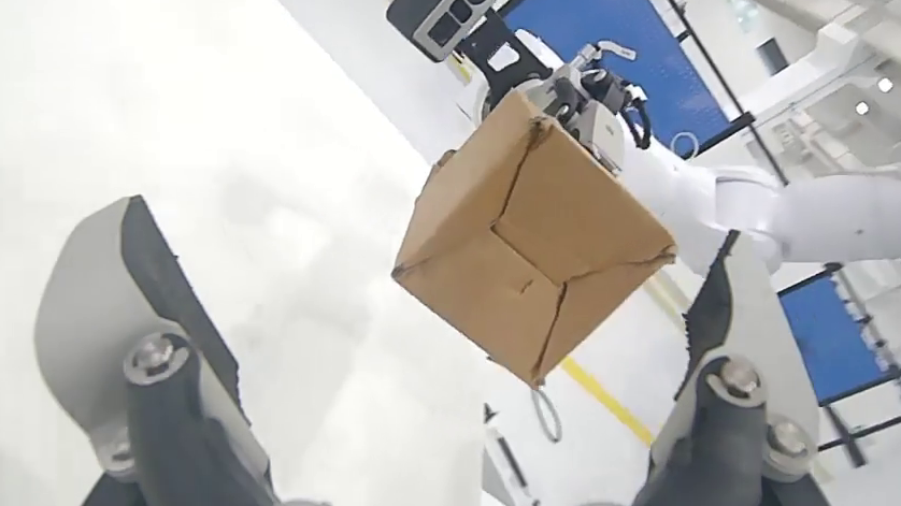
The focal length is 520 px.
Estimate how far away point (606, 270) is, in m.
0.200
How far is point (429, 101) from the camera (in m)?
2.514
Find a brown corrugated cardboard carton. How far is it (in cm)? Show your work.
Position in the image: (523, 246)
Edges: (447, 321), (600, 165)
Apparent span = √((600 − 447)² + (321 − 165)²) = 219 px
Physical span ≈ 8.5 cm
Depth = focal length × physical span / apparent span = 520 × 8.5 / 219 = 20.2 cm
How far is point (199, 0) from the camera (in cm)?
49.6
